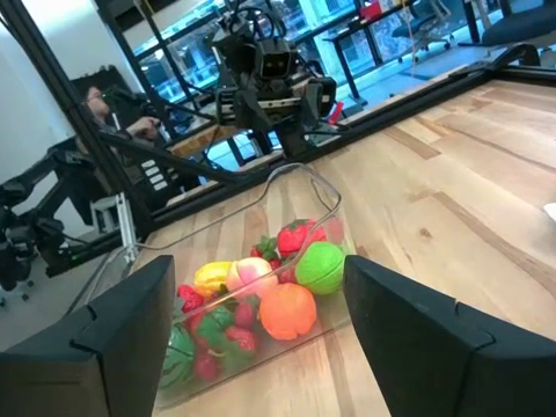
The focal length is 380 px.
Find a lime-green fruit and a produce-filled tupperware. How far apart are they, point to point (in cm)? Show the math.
Lime-green fruit: at (319, 271), depth ≈ 30.5 cm
Produce-filled tupperware: at (270, 319), depth ≈ 31.1 cm
Gap across the image ≈ 5.6 cm
Depth gap = 31.1 - 30.5 = 0.6 cm
Distance = √(gap across the image² + depth gap²) = √(5.6² + 0.6²) = 5.6 cm
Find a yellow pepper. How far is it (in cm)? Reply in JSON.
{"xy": [210, 277], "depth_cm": 37.1}
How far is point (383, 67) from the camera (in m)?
3.491
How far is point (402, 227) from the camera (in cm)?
41.4
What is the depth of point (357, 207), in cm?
49.9
